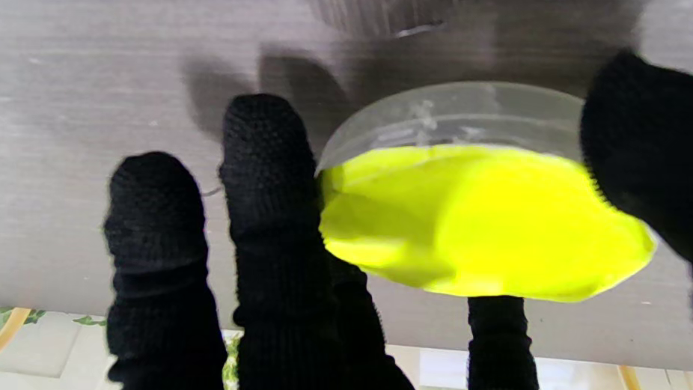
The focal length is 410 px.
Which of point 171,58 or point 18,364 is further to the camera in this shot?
point 18,364

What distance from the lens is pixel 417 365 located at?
0.46 m

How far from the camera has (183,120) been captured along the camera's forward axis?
4.23 inches

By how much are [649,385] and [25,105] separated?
0.55m

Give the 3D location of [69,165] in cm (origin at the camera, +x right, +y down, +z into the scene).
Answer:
(-9.2, -1.0, 13.9)

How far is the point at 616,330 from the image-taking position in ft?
0.94

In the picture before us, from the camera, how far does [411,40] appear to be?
2.96 inches

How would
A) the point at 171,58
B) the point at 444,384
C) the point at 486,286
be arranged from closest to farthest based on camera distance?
the point at 171,58 < the point at 486,286 < the point at 444,384

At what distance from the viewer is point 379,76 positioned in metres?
0.09

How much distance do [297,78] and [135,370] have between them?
2.70 inches

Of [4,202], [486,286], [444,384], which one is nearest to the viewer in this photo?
[486,286]

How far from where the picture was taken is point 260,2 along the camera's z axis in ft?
0.24

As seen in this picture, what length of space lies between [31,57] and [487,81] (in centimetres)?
10.0

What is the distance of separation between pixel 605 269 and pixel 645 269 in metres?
0.10

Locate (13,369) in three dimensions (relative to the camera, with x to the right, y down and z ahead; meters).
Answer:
(-0.401, 0.210, 0.505)

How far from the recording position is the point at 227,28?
0.08m

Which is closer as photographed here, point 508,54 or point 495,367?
point 508,54

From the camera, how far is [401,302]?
0.929 ft

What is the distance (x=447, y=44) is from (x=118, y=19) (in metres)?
0.06

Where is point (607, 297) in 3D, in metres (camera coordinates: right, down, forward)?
(0.143, 0.056, 0.219)

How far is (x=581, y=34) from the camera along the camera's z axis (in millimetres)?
69

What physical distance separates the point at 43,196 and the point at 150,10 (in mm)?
129

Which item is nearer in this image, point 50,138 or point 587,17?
point 587,17
